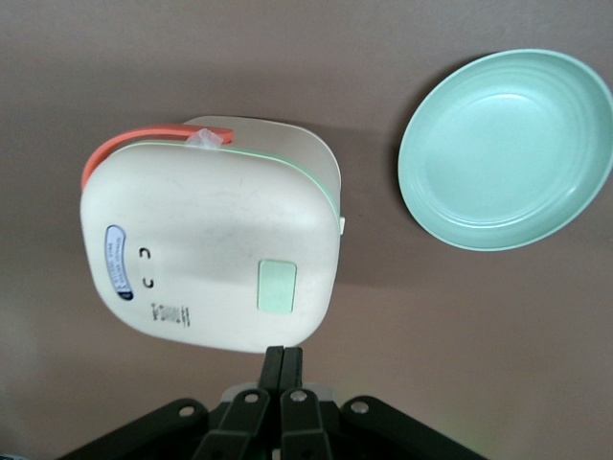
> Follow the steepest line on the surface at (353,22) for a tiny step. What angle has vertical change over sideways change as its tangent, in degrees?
0
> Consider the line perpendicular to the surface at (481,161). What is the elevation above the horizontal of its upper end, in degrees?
89
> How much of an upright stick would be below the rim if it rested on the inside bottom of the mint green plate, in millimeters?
16
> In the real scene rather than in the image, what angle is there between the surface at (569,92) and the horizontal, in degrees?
23
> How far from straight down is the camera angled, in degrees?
28
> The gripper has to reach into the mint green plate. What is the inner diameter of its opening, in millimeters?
187
